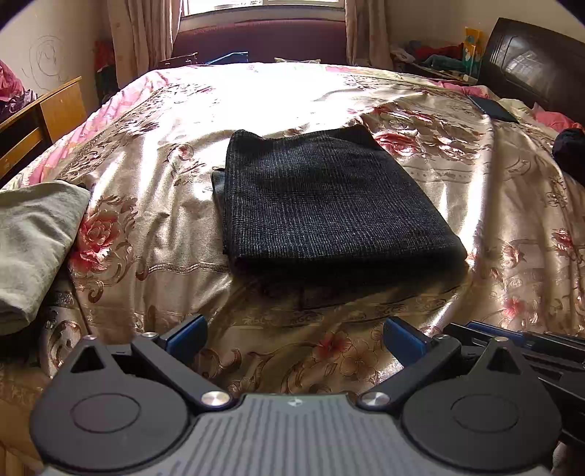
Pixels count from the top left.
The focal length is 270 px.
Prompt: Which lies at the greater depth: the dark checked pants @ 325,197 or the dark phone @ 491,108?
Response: dark phone

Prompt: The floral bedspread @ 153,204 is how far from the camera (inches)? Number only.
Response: 11.2

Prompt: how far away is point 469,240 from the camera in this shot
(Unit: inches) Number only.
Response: 9.7

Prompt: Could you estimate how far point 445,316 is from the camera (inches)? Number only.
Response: 7.7

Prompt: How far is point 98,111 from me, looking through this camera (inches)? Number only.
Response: 27.3

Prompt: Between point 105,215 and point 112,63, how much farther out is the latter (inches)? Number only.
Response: 47.2

